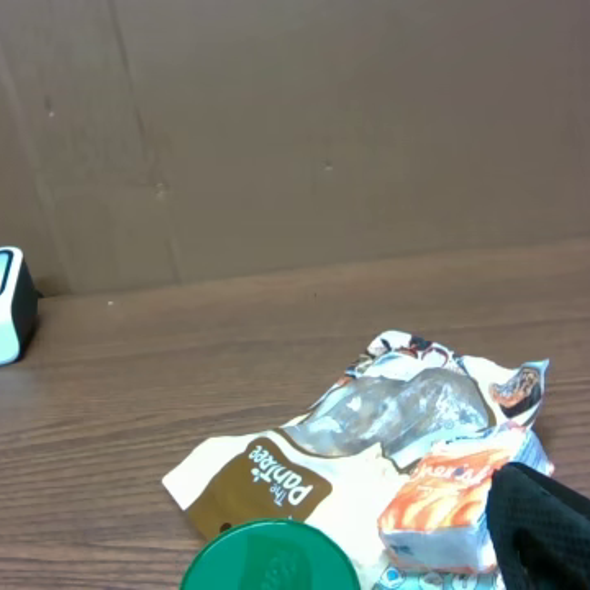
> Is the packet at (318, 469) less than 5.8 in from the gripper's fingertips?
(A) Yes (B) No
(B) No
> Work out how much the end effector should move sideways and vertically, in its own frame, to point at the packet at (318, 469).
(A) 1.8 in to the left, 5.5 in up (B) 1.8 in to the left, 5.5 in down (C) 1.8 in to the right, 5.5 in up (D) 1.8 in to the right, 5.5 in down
(D) 1.8 in to the right, 5.5 in down
